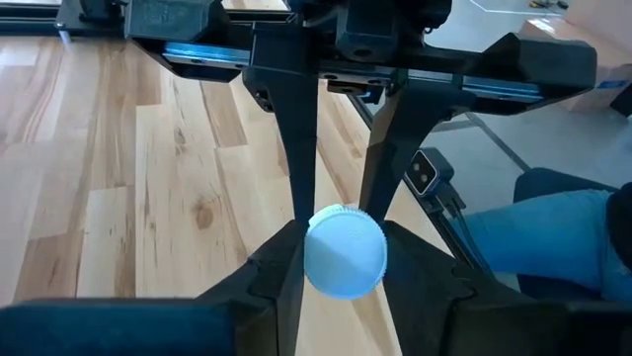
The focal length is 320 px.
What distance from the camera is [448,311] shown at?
0.062 metres

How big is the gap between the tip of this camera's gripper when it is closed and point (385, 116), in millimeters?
60

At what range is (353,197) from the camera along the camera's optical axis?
38.2cm

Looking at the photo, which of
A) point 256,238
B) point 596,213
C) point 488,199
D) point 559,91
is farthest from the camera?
point 488,199

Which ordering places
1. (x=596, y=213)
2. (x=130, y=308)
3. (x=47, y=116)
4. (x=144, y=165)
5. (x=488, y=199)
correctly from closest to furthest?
1. (x=130, y=308)
2. (x=144, y=165)
3. (x=47, y=116)
4. (x=596, y=213)
5. (x=488, y=199)

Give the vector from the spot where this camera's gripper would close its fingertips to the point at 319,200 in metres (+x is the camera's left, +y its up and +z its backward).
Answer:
(0.009, -0.003, -0.261)

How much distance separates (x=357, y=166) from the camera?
41.9 cm

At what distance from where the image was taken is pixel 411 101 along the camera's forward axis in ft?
0.437

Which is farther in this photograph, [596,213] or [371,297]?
[596,213]

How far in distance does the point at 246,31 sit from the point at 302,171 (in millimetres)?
66

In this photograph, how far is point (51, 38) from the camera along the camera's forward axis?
1.643 feet

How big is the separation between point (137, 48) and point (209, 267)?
419 mm

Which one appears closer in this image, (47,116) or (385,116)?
(385,116)

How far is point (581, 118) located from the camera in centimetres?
224.1

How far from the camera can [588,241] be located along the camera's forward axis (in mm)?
579

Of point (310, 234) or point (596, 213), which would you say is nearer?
point (310, 234)

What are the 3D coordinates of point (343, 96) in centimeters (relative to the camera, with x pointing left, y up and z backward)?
(-4.1, 13.8, -52.3)

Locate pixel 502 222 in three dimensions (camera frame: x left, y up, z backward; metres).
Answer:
(-0.369, -0.084, -0.637)

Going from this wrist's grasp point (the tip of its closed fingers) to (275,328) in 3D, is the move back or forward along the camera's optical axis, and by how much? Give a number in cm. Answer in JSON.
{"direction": "back", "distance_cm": 5.4}

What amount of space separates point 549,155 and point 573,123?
21.39 inches

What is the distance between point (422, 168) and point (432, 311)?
33.0 cm

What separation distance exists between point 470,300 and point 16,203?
408 millimetres

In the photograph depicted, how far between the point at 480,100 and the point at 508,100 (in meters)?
0.013

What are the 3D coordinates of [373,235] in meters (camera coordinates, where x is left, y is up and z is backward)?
(-0.016, -0.016, -0.094)

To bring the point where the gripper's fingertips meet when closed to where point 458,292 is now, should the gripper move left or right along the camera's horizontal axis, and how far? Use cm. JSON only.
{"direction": "right", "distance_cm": 1.7}

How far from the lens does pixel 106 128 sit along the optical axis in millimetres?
393

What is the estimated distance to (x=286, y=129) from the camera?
0.140 m
